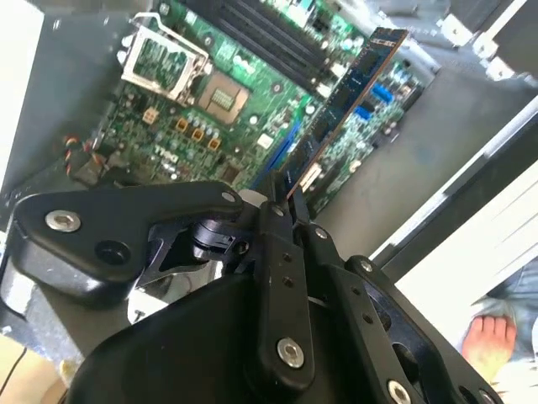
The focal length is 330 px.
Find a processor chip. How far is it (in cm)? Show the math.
Pixel: (223, 98)
Endpoints: (205, 87), (241, 109)
Span in the image = √((241 − 205)² + (109 − 87)²) = 42 px
True span ≈ 4.0 cm
Distance = focal length × true span / span in the image = 330 × 4.0 / 42 = 31.4 cm
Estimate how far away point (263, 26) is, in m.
0.29
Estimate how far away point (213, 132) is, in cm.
34.1
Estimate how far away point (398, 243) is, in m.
0.22
